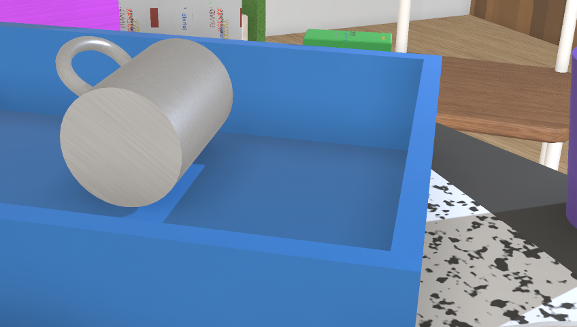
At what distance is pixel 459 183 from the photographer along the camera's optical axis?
1.774 feet

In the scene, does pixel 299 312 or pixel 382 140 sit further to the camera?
pixel 382 140

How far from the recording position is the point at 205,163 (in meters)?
0.56

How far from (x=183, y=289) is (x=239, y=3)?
34.3 centimetres

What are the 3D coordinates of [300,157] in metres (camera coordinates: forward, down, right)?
(0.568, -0.005, 0.009)

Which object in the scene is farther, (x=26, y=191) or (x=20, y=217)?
(x=26, y=191)

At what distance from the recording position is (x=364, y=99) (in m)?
0.57

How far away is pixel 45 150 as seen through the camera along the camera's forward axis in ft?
1.87

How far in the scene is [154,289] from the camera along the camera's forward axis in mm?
324

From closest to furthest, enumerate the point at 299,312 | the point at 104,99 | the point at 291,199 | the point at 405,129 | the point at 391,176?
1. the point at 299,312
2. the point at 104,99
3. the point at 291,199
4. the point at 391,176
5. the point at 405,129

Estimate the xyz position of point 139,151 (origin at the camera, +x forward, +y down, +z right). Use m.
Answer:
(0.472, -0.007, -0.092)

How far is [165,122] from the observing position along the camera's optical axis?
0.46 metres

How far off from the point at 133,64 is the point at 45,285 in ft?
0.68

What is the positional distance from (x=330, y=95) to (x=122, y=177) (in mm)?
177

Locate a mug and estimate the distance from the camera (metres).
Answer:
(141, 117), 0.463 metres

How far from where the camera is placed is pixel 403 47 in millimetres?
1889

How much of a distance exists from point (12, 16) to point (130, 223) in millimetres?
542

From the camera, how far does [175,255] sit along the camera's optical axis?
12.40 inches
